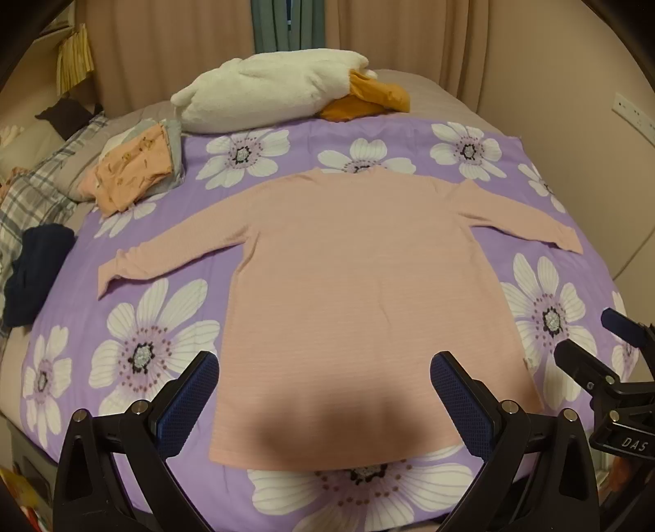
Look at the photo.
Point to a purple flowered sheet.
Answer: <254, 171>
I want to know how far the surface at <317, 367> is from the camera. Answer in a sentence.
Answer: It's roughly 0.257 m from the lens.
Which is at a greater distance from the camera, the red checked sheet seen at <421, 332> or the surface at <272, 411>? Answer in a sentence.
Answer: I don't see any red checked sheet in this image.
